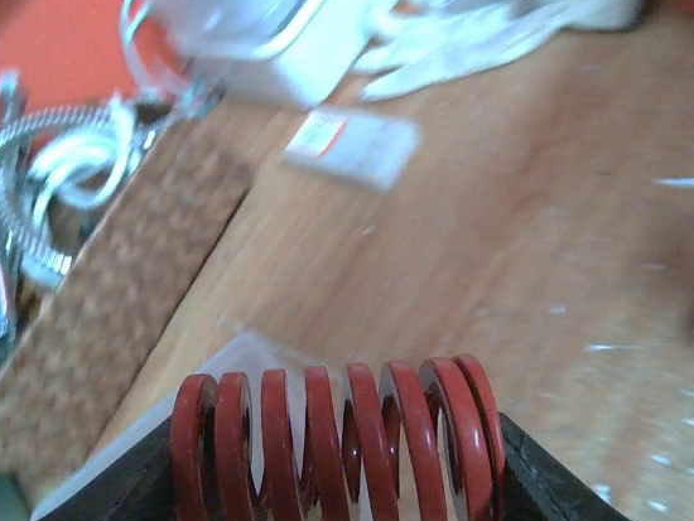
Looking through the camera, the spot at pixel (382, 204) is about 13 inches away.
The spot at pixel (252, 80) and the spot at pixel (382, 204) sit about 7 inches from each other.
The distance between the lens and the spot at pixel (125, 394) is 13 inches.
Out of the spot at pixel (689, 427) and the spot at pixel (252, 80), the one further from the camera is the spot at pixel (252, 80).
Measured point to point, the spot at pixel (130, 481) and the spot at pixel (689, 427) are 8 inches apart.
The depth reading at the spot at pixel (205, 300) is 14 inches.
